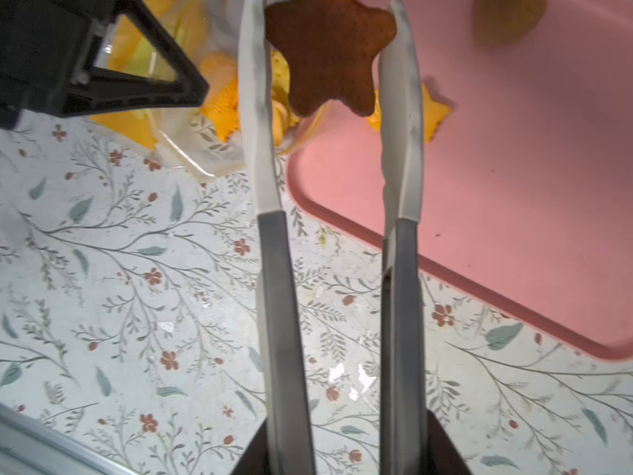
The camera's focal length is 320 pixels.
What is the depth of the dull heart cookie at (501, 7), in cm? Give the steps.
Physical size ≈ 5.0 cm
Opposite edges: (473, 7), (546, 7)
Apparent size = 546 − 473 = 73 px
Depth = focal length × physical size ÷ apparent size = 320 × 5.0 ÷ 73 = 21.9 cm
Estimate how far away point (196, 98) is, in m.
0.194
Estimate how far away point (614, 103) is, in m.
0.233
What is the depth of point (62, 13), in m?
0.109
